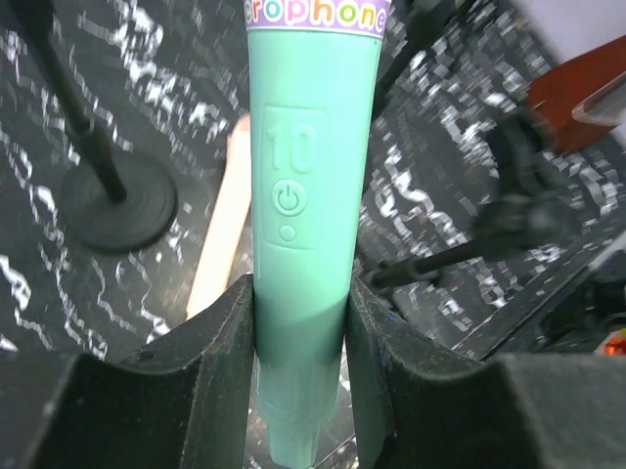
Is the microphone at (303, 225) further away from the camera than the point at (400, 448)?
=> yes
What's the camera's distance to the point at (277, 426) in centimetres? A rough figure will do. Write numbers in words.
=> fourteen centimetres
What's the z-distance of the point at (421, 364) from the camera in centimetres? A rough figure will do. Write numbers in words.
=> seven centimetres
